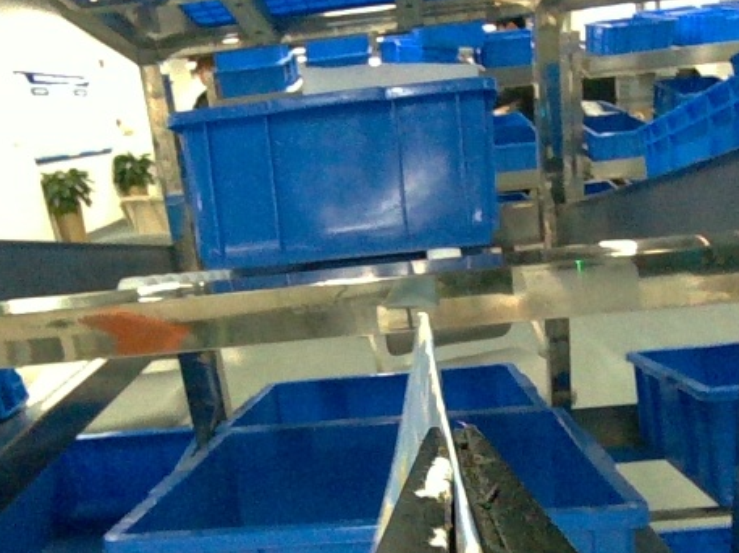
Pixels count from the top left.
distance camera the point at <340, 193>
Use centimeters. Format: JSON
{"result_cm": 69.6}
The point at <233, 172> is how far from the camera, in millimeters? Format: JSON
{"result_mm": 705}
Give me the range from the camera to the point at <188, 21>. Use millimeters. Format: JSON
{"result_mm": 1055}
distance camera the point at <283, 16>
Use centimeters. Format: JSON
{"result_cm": 101.9}
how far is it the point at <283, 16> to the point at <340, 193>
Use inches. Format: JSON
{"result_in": 18.1}
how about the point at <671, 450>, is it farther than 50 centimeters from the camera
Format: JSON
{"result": true}
